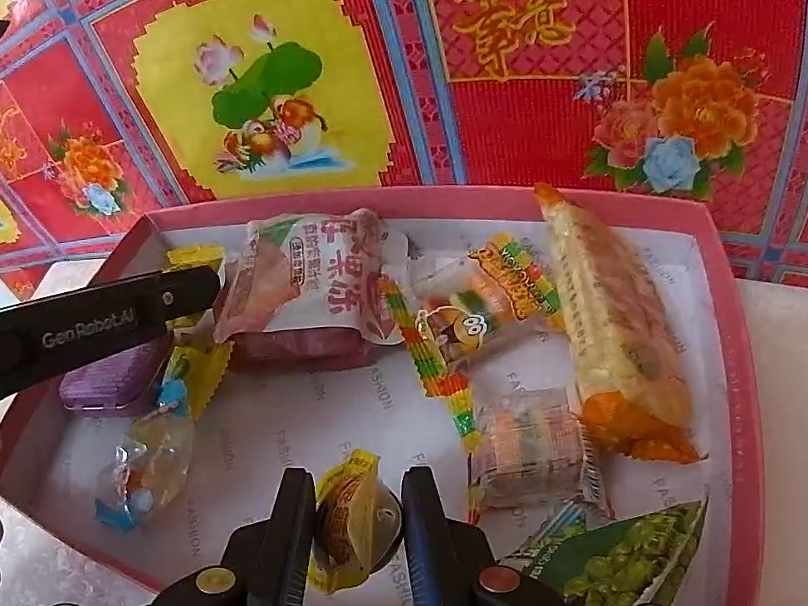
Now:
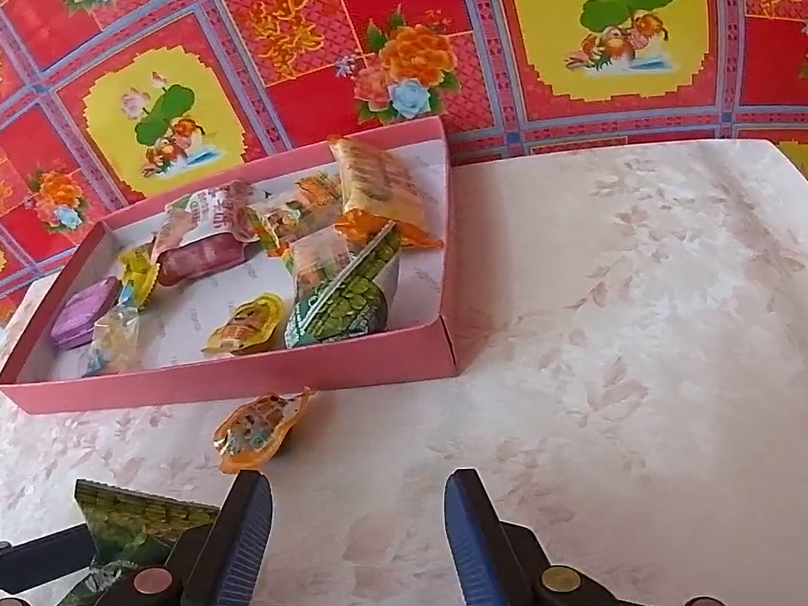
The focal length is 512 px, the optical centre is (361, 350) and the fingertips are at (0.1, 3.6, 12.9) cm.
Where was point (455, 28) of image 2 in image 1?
[772, 88]
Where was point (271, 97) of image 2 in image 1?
[455, 100]
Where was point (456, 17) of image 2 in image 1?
[780, 74]
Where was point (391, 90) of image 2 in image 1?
[649, 145]
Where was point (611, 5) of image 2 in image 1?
out of view
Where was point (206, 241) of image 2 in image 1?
[313, 332]
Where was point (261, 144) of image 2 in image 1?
[418, 165]
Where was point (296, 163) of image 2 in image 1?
[468, 207]
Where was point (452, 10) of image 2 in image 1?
[780, 61]
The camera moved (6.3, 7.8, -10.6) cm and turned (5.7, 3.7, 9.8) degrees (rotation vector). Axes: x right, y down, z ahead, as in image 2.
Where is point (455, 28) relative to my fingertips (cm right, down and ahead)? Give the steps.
Match in image 1: (772, 88)
Lens distortion: too large to triangulate
Estimated depth ≈ 23.5 cm
Right of the camera ≈ 5.1 cm
Down from the camera ≈ -17.5 cm
Offset = (right, down, depth) − fingertips = (5.1, -17.5, 23.5) − (0.1, 3.6, 12.9) = (5.0, -21.1, 10.6) cm
Would closing now pinch that exact spot? no
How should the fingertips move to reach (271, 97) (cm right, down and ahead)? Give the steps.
Match in image 1: (455, 100)
Lens distortion: too large to triangulate
Estimated depth ≈ 28.3 cm
Right of the camera ≈ -5.5 cm
Down from the camera ≈ -15.5 cm
Offset = (right, down, depth) − fingertips = (-5.5, -15.5, 28.3) − (0.1, 3.6, 12.9) = (-5.6, -19.1, 15.4) cm
Would closing now pinch that exact spot? no
